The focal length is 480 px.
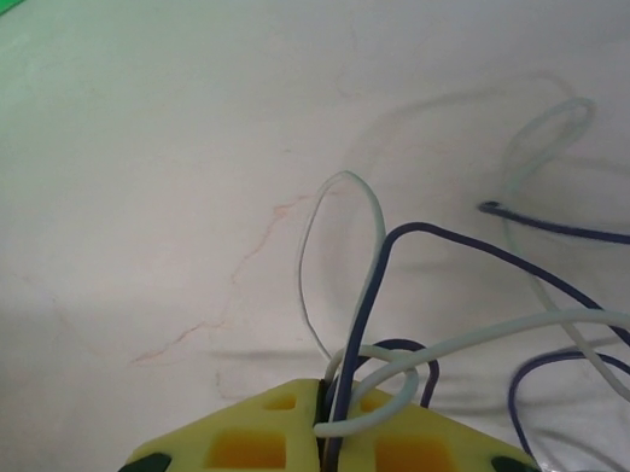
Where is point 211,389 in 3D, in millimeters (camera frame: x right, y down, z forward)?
(-36, 54, 166)

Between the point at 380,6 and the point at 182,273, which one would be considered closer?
the point at 380,6

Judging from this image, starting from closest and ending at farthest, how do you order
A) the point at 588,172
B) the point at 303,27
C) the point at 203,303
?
the point at 588,172
the point at 303,27
the point at 203,303

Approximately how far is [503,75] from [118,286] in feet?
0.488

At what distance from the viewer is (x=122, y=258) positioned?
0.583 feet

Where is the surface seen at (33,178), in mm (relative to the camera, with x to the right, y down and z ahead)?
(-114, -23, 192)

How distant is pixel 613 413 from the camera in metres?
0.120

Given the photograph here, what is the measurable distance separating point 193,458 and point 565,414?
10.4 centimetres

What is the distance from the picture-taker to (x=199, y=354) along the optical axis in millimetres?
167

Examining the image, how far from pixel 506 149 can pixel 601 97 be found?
2.5 cm

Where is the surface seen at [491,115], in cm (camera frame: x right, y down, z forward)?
(4.8, -3.3, 12.7)

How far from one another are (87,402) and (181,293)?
2.61 inches

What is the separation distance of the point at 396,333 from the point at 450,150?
0.182 feet

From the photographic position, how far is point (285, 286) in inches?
6.03

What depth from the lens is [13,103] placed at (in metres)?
0.194

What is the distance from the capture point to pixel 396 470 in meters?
0.072

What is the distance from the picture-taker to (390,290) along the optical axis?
14.0 centimetres

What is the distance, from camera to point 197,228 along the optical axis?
0.164m

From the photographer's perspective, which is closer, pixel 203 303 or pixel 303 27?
pixel 303 27

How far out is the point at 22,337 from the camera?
20.1 cm

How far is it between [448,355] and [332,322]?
1.41 inches

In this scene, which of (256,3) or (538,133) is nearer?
(538,133)

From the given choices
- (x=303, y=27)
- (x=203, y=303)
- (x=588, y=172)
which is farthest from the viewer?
(x=203, y=303)
